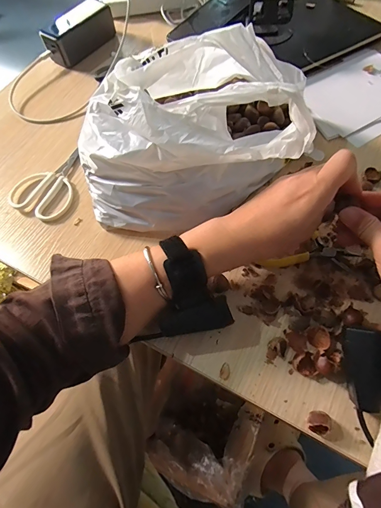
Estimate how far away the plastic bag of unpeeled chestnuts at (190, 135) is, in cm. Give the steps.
Opposite edges: (80, 163), (305, 102)
Physical span ≈ 27.7 cm
Apparent span = √((305 − 80)² + (163 − 102)²) = 233 px
Focal length ≈ 310 px
Distance = focal length × physical span / apparent span = 310 × 27.7 / 233 = 36.9 cm
